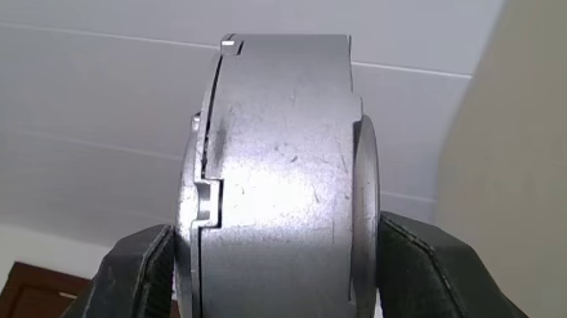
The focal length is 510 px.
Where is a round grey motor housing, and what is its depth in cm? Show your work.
Location: (276, 250)
Edges: (175, 234), (375, 240)
Size in pixels = √((375 - 175)² + (240 - 234)²) = 200 px
Physical size ≈ 3.7 cm
Depth = focal length × physical size / size in pixels = 510 × 3.7 / 200 = 9.4 cm
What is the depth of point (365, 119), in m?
0.101
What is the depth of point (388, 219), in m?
0.094
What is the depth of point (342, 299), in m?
0.090
